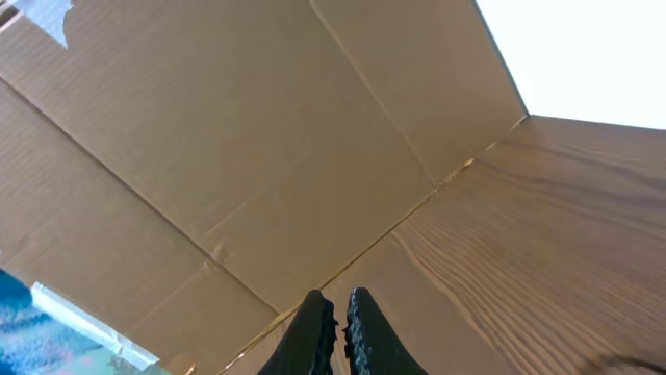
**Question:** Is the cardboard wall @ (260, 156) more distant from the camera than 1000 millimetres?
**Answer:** nope

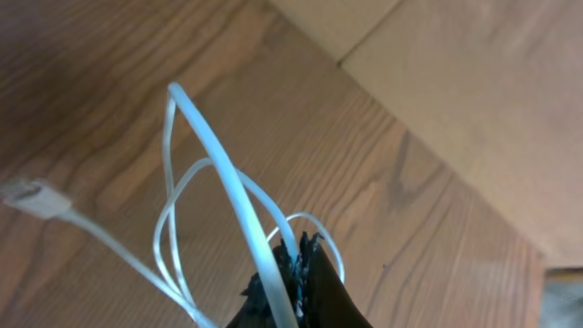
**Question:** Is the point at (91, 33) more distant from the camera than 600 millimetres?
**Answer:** nope

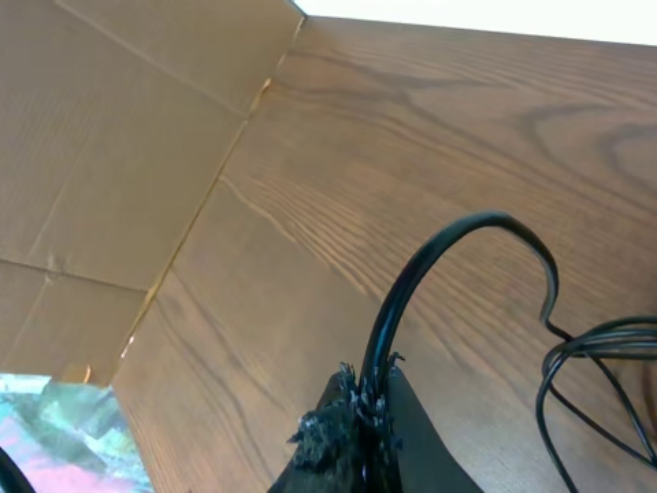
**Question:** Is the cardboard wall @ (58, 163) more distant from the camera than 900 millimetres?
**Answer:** nope

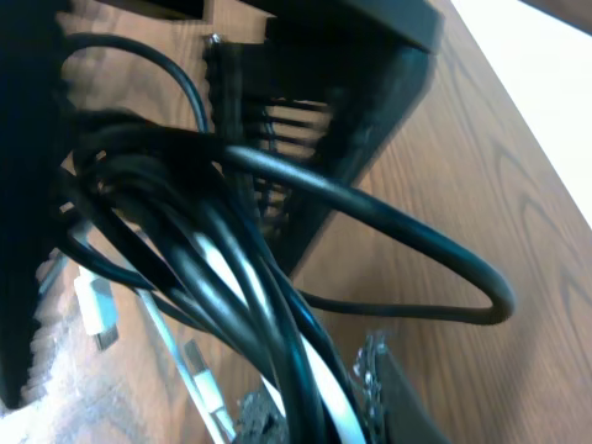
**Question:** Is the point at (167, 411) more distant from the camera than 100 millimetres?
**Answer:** yep

